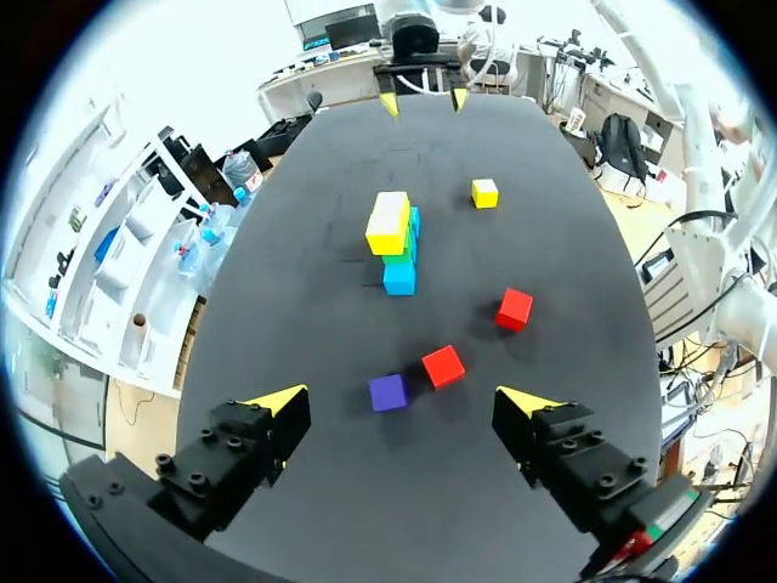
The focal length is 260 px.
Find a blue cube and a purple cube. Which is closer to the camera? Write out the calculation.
Blue cube: pixel (397, 273), depth ≈ 27.3 cm
Purple cube: pixel (386, 389), depth ≈ 22.1 cm
Comparison: 22.1 < 27.3
Closer: purple cube
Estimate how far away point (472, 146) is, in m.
0.421
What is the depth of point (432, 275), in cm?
30.3
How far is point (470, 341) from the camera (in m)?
0.259
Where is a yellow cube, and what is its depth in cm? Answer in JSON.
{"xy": [390, 219], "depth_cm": 23.4}
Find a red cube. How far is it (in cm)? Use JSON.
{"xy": [514, 312], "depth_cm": 23.5}
